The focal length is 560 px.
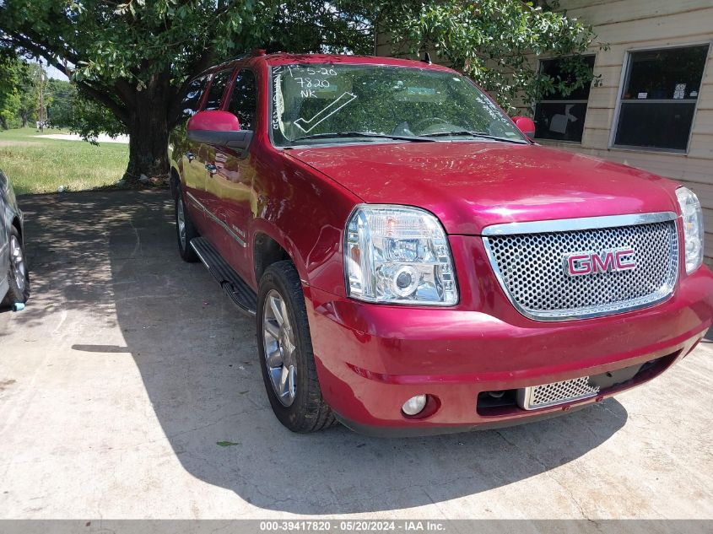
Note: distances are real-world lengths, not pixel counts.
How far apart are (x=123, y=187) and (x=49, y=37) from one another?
5.22m

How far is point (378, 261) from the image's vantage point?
87.4 inches

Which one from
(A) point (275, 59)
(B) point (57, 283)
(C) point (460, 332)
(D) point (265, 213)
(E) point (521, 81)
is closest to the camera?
(C) point (460, 332)

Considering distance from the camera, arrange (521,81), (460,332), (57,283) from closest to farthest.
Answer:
(460,332)
(57,283)
(521,81)

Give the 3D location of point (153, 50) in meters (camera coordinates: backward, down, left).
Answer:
(-5.80, -2.23, 2.09)

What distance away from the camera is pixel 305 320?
259 centimetres

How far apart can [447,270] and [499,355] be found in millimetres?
384

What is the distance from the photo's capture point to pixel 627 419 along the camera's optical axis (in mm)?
3205

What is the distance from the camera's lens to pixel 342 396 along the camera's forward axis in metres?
2.36

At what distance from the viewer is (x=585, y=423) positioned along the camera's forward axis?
314 centimetres

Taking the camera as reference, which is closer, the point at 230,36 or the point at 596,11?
the point at 230,36

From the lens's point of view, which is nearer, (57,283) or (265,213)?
(265,213)

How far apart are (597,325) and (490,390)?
1.72ft

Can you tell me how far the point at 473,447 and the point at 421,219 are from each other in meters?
1.34

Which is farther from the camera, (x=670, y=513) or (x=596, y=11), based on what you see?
(x=596, y=11)

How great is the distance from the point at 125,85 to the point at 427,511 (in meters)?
12.0

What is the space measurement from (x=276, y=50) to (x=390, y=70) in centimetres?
727

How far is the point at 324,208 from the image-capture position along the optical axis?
2441 mm

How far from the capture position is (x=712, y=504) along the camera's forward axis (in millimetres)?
2508

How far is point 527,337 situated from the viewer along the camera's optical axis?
7.20 feet

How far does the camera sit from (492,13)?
243 inches

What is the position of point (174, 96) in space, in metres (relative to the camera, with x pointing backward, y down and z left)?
(-13.05, -3.94, 4.22)

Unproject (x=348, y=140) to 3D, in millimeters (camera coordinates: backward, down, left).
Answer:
(-3295, -739, 49)
